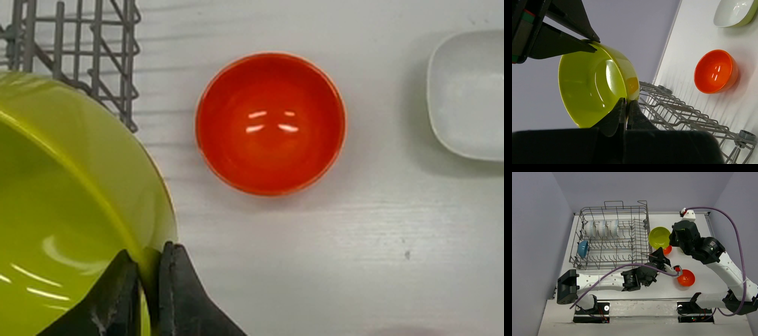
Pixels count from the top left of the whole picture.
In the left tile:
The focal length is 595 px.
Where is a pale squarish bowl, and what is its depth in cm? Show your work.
Location: (501, 95)
Endpoints: (501, 29), (501, 162)
Apparent size = 162 - 29 = 133 px
Real size: about 10.0 cm
Depth = focal length * real size / apparent size = 595 * 10.0 / 133 = 44.7 cm
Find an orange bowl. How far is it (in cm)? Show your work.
Location: (270, 123)
Endpoints: (195, 124), (345, 124)
Apparent size = 345 - 195 = 150 px
Real size: about 11.2 cm
Depth = focal length * real size / apparent size = 595 * 11.2 / 150 = 44.4 cm
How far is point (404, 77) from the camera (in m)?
0.489
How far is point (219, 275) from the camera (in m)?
0.486
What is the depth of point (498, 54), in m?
0.452
